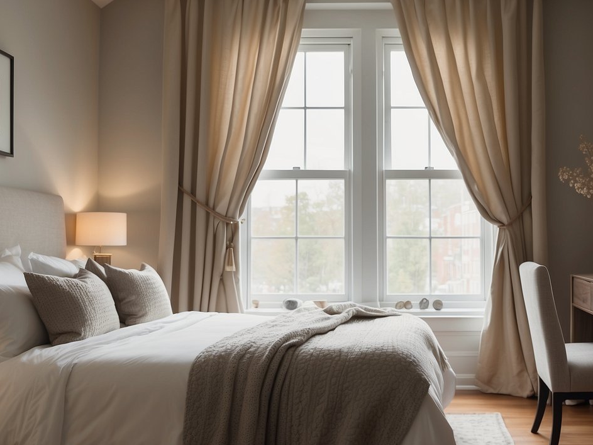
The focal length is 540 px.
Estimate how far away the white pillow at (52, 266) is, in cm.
279.3
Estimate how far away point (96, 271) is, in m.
2.75
